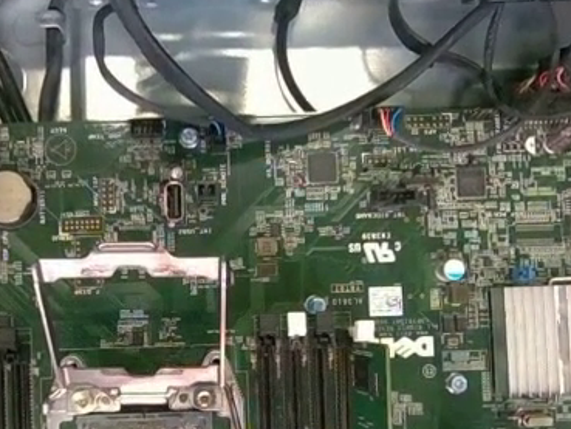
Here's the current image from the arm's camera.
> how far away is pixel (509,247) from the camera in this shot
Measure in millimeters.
Approximately 252 millimeters.
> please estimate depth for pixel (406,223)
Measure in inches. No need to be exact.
Somewhere near 10 inches.
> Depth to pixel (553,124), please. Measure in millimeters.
I'd estimate 261 millimeters.
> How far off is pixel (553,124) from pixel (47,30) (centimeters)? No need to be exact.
roughly 21 centimeters
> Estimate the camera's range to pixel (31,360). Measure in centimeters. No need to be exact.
22 centimeters.
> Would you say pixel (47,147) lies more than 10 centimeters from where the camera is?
yes
